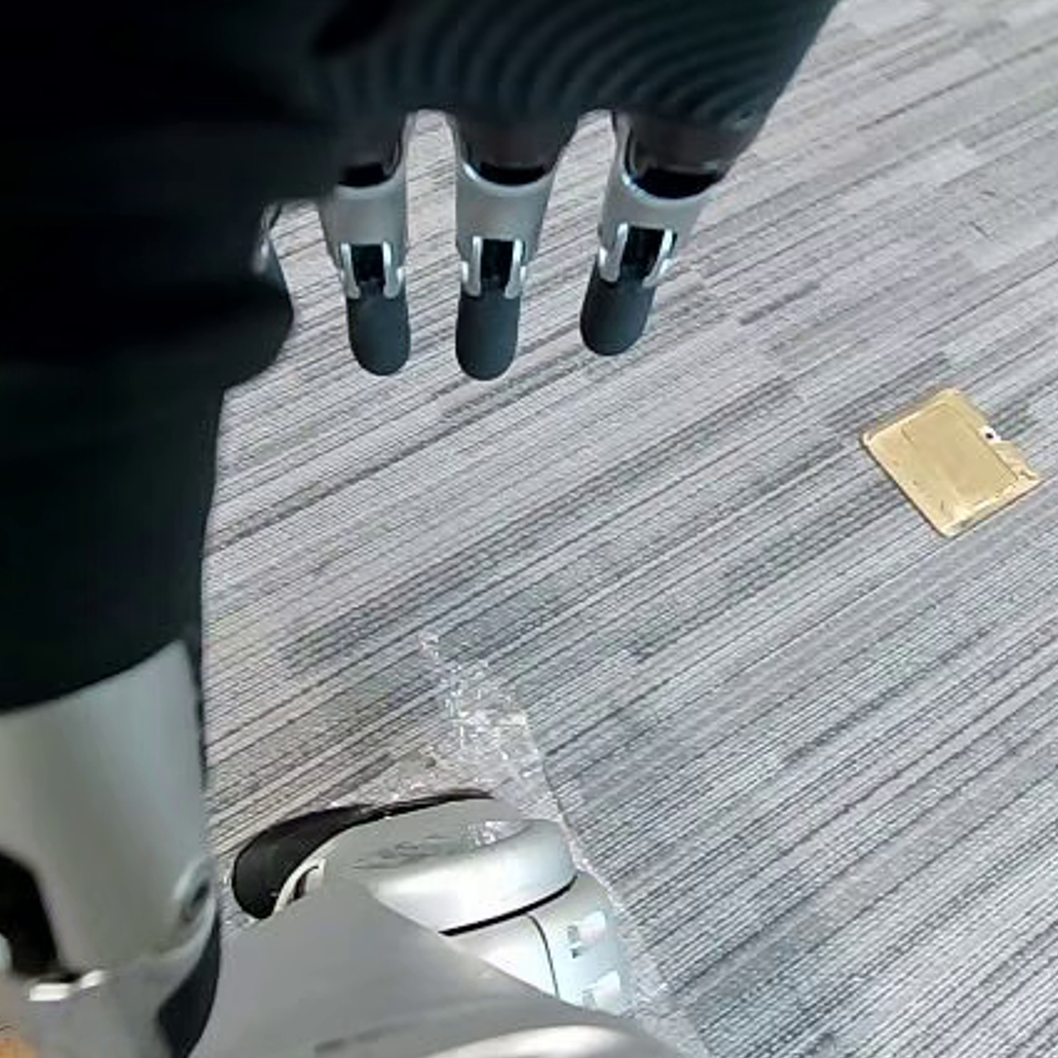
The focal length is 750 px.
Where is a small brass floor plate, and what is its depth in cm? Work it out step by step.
Position in the image: (949, 461)
Endpoints: (910, 411), (993, 511)
Apparent span = √((993 - 910)² + (511 - 411)²) = 130 px
Actual span ≈ 11.2 cm
Depth = focal length · actual span / apparent span = 750 · 11.2 / 130 = 64.6 cm
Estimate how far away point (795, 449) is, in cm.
67.3
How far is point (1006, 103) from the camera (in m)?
0.849
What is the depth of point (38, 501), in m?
0.066
